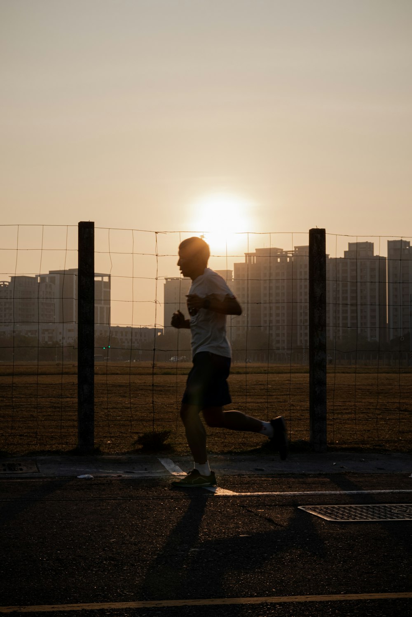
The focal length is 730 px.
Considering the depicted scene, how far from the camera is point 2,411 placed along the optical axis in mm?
16000

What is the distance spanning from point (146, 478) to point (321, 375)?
270cm

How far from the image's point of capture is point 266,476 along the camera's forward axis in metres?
6.35

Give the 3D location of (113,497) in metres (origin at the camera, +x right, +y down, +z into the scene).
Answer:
(-0.67, 1.36, 5.25)

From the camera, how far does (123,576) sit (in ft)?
11.1

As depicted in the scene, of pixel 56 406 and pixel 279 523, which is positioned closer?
pixel 279 523

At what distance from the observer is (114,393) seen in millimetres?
25969

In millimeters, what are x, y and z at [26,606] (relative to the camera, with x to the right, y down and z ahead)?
(-726, 1209, 2969)

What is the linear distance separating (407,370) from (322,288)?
6302 cm

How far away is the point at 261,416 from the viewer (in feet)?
50.5

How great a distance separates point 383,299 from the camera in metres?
25.0

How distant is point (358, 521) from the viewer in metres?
4.55

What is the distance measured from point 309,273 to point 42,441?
4.15 m

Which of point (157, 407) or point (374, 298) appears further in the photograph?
point (374, 298)

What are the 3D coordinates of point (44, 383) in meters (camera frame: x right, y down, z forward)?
(-7.61, 3.55, 34.56)

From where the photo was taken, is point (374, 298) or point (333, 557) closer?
point (333, 557)

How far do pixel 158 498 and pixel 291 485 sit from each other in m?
1.22

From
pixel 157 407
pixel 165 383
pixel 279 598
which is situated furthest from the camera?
pixel 165 383

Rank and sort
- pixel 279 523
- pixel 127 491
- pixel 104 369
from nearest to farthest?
1. pixel 279 523
2. pixel 127 491
3. pixel 104 369

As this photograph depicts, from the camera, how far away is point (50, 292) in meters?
22.3

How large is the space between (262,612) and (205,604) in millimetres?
246

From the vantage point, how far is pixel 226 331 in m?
5.77

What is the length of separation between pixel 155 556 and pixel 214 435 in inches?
275
